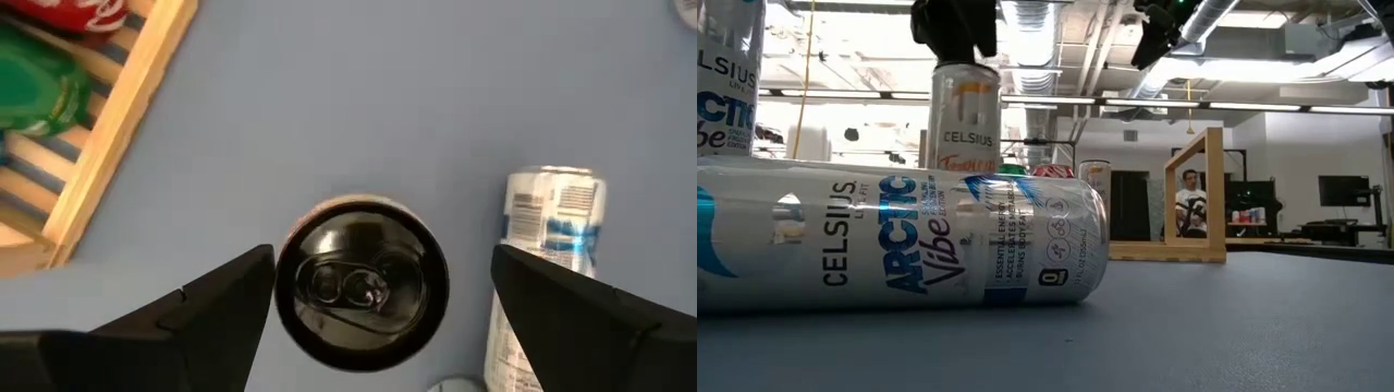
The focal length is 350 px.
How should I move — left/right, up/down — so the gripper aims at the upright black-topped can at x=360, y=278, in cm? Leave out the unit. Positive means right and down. [-0.7, 0.7]
